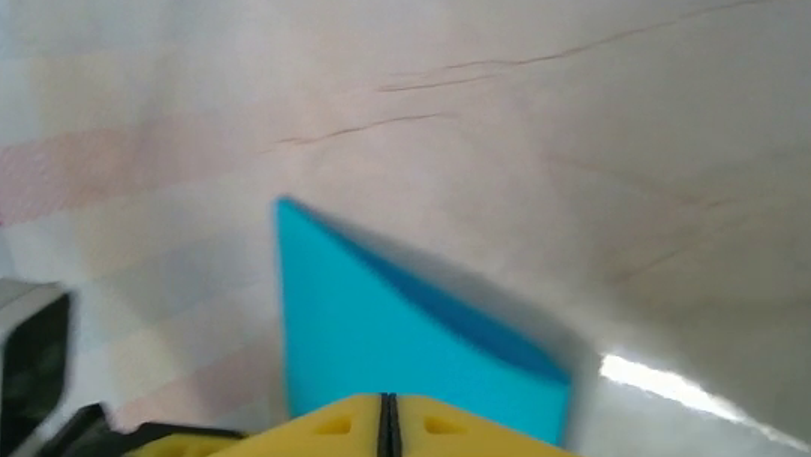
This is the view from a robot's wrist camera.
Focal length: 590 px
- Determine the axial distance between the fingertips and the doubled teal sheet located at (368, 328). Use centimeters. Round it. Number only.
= 5
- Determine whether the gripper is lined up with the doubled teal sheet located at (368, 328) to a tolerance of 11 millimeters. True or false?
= False.
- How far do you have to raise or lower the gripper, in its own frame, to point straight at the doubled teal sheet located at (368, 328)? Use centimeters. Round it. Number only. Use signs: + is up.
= -2
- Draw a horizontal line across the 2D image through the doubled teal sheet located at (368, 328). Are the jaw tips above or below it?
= Below.
